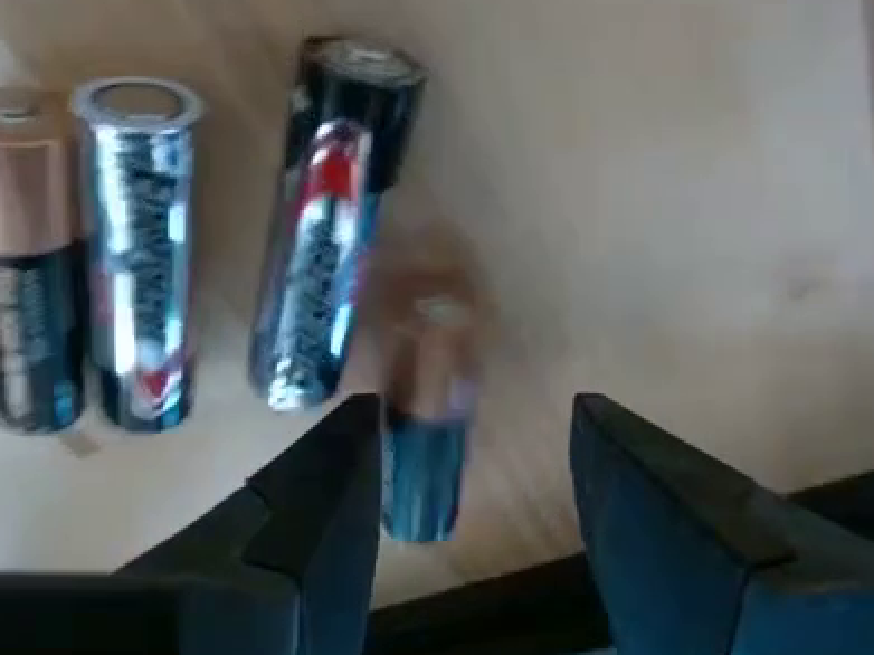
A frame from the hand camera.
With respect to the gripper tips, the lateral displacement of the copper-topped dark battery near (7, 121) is 5.5 cm to the left.
